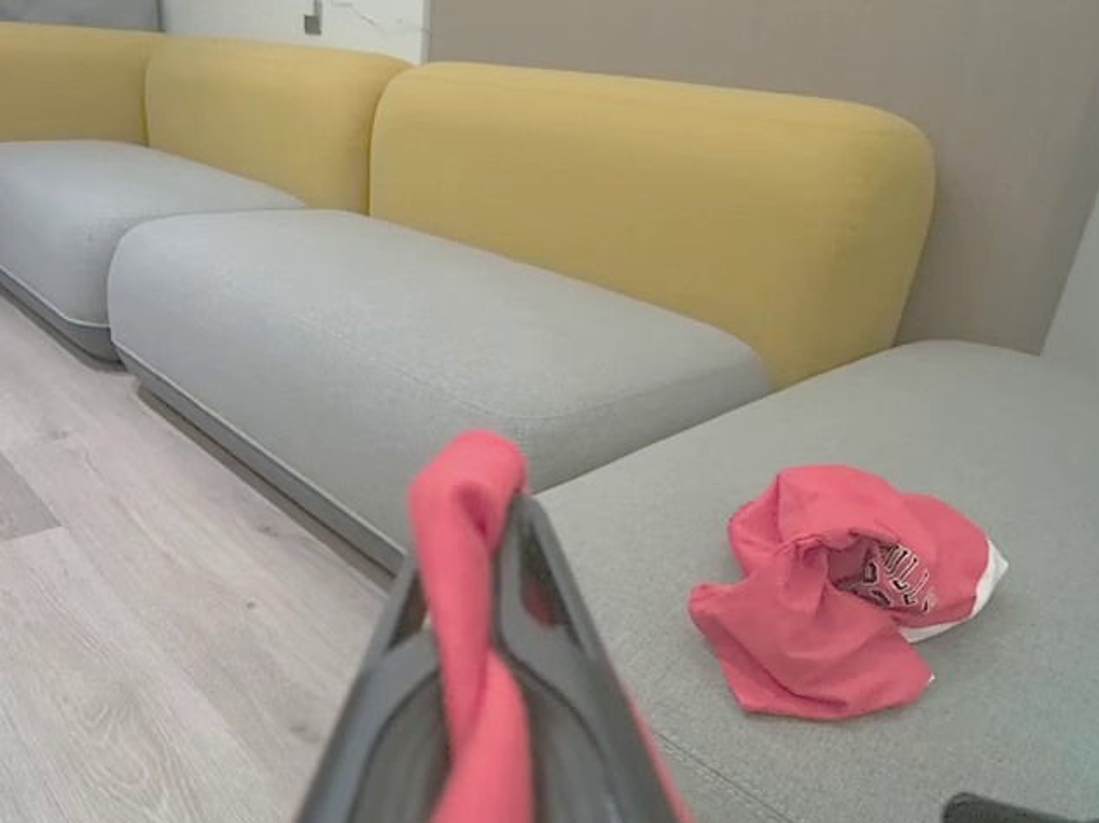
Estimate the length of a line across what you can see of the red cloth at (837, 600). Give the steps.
Physical span ≈ 14.1 cm
Edge pixels: (728, 525), (921, 658)
Span in the image = √((921 − 728)² + (658 − 525)²) = 234 px
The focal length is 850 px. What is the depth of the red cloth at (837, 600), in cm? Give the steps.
Distance = focal length × physical span ÷ span in the image = 850 × 14.1 ÷ 234 = 51.2 cm
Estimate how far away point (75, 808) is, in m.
0.802
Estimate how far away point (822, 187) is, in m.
1.202
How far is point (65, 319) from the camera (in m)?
1.788
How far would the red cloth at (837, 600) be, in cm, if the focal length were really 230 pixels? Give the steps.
Distance = focal length × physical span ÷ span in the image = 230 × 14.1 ÷ 234 = 13.9 cm
